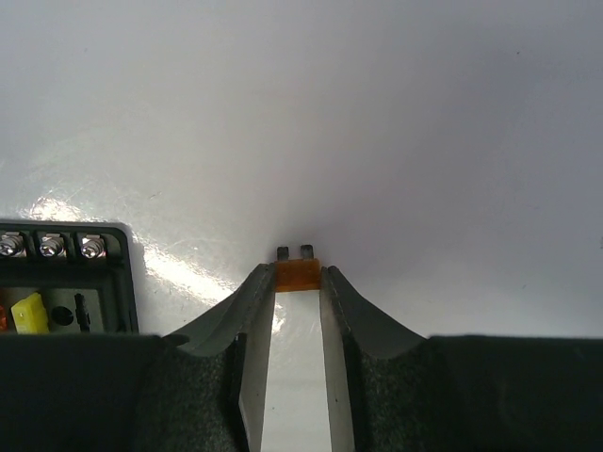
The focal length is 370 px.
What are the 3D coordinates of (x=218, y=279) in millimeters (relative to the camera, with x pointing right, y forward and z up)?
(-36, 155, -21)

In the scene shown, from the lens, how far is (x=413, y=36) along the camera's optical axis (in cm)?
12.4

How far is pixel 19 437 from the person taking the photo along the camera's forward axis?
28 millimetres

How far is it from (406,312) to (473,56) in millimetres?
103

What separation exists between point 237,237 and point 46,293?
7.2 cm

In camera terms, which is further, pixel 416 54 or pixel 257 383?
pixel 416 54

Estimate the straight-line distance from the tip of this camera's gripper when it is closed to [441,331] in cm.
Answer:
7.5

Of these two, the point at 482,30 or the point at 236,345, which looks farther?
the point at 482,30

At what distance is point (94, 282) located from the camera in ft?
0.446

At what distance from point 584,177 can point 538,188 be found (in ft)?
0.058

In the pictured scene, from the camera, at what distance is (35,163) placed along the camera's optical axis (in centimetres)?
13.8

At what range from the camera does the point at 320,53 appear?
0.126 metres

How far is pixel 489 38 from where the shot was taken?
12.4 cm

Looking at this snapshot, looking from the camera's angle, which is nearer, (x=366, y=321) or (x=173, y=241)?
(x=366, y=321)

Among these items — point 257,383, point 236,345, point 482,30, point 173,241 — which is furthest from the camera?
point 173,241

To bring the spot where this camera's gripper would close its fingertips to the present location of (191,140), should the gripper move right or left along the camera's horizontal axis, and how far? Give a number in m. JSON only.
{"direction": "left", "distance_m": 0.036}

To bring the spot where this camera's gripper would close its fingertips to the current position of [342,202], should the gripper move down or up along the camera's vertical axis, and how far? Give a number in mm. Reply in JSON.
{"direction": "up", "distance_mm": 28}

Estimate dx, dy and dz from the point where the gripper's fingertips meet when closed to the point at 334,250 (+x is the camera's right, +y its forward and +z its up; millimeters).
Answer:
(18, 2, 9)

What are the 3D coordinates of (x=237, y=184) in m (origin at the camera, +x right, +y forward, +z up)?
(-0.025, 0.141, 0.017)

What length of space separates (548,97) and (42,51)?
178 mm

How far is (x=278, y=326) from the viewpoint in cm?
16.4

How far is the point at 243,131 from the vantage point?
5.30 inches

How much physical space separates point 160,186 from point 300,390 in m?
0.113

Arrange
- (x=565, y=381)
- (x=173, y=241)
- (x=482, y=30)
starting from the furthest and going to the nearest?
1. (x=173, y=241)
2. (x=482, y=30)
3. (x=565, y=381)

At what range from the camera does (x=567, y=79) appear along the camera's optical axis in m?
0.129

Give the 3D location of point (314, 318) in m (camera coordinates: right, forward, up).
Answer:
(0.004, 0.162, -0.040)

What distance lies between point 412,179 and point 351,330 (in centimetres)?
7.9
